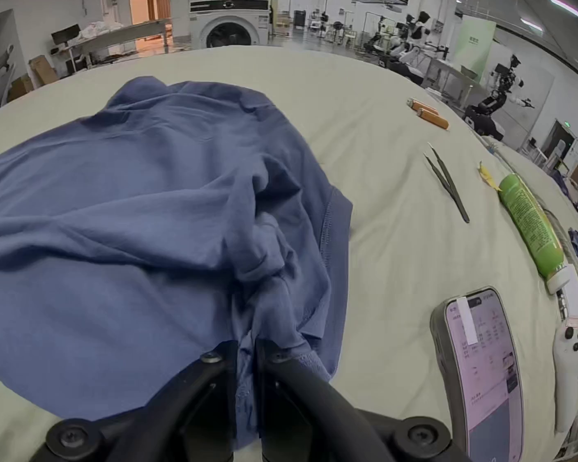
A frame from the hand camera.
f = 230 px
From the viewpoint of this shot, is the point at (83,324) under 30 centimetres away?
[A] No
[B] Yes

[B]

